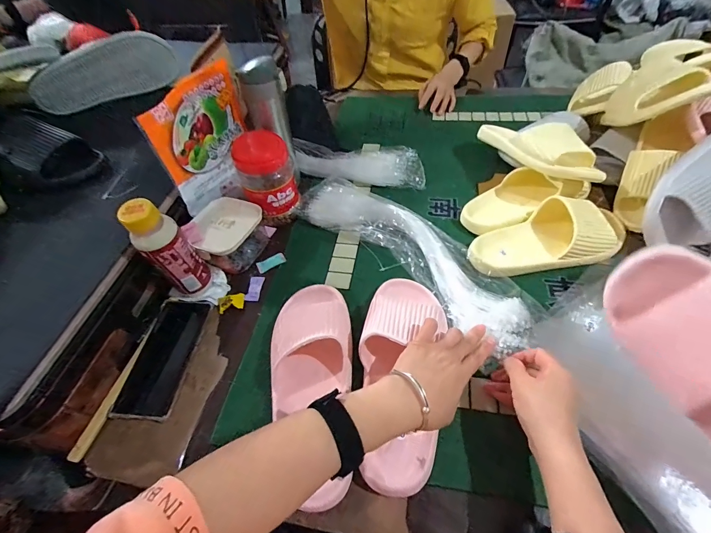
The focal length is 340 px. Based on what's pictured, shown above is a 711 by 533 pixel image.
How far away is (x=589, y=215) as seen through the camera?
50.5cm

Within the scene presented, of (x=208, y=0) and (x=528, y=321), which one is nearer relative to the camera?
(x=528, y=321)

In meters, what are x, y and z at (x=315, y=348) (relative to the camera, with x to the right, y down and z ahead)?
(-0.046, 0.094, 0.388)

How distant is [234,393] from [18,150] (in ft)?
1.632

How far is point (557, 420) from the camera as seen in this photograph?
315 mm

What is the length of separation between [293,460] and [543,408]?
0.239 metres

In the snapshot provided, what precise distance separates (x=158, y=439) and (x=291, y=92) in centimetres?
73.7

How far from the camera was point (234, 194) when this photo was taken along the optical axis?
0.609 metres

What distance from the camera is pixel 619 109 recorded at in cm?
56.4

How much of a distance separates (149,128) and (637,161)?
719mm

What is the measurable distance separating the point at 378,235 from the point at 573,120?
42.9cm

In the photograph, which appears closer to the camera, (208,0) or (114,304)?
(114,304)

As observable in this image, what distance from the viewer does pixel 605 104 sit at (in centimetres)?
59.7

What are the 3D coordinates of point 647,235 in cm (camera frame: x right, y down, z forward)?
(42.5, -4.6, 49.4)

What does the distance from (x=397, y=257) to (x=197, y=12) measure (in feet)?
2.496

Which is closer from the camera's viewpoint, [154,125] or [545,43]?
[154,125]

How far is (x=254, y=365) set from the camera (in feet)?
1.450

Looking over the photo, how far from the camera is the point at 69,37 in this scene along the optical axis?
32.20 inches

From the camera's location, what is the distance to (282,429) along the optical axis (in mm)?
256

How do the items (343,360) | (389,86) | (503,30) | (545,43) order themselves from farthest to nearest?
(503,30), (545,43), (389,86), (343,360)

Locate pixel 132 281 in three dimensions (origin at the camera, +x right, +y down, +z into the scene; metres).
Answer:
(-0.305, 0.021, 0.464)

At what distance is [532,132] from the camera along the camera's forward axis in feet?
1.794

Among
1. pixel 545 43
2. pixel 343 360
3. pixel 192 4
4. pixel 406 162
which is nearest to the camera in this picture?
pixel 343 360
